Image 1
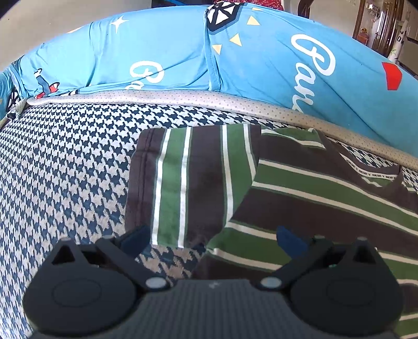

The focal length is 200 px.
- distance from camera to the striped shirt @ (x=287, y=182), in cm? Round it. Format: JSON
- {"answer_cm": 21}
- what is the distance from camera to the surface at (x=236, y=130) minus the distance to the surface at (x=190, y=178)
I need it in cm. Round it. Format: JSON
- {"answer_cm": 4}
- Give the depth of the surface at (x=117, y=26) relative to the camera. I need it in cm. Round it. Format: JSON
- {"answer_cm": 26}
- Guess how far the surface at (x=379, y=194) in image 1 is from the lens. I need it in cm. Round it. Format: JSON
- {"answer_cm": 21}
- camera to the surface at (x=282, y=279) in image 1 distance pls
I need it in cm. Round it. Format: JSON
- {"answer_cm": 6}
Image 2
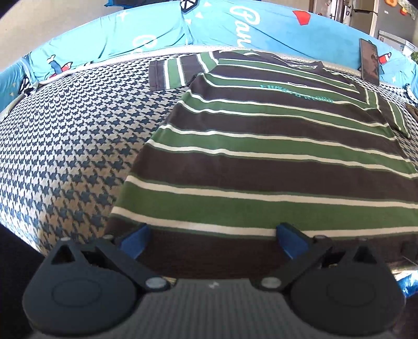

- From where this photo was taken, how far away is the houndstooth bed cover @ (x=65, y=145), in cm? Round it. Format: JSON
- {"answer_cm": 23}
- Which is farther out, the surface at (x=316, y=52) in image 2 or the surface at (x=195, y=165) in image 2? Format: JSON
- {"answer": "surface at (x=316, y=52) in image 2"}
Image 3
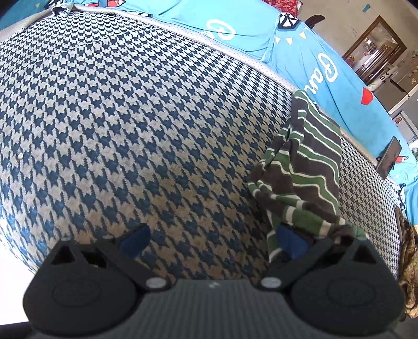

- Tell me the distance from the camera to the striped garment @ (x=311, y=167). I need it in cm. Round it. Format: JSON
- {"answer_cm": 30}
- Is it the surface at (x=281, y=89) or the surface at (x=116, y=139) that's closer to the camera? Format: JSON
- {"answer": "surface at (x=116, y=139)"}
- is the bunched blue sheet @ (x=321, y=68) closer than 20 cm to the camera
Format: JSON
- {"answer": false}
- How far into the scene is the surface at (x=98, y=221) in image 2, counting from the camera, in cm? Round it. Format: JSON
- {"answer_cm": 16}
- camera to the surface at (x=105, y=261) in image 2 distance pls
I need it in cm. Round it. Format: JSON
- {"answer_cm": 8}
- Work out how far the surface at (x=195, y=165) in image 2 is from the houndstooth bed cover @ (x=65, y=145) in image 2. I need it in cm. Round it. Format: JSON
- {"answer_cm": 21}
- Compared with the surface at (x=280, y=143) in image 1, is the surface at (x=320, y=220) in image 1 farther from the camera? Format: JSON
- {"answer": false}
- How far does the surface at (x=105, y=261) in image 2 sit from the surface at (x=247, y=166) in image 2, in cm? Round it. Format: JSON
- {"answer_cm": 15}
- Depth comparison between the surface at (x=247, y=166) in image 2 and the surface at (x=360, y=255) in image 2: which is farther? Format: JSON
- {"answer": "surface at (x=247, y=166) in image 2"}
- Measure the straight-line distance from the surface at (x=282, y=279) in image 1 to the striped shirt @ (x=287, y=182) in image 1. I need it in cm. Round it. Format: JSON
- {"answer_cm": 17}
